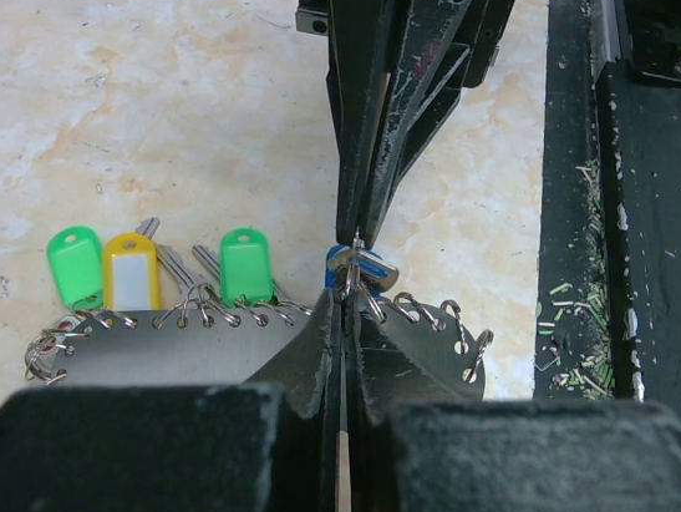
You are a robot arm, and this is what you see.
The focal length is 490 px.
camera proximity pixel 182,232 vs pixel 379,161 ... pixel 379,161
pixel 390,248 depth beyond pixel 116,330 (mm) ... 65
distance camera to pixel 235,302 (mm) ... 171
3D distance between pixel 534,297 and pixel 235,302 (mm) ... 138
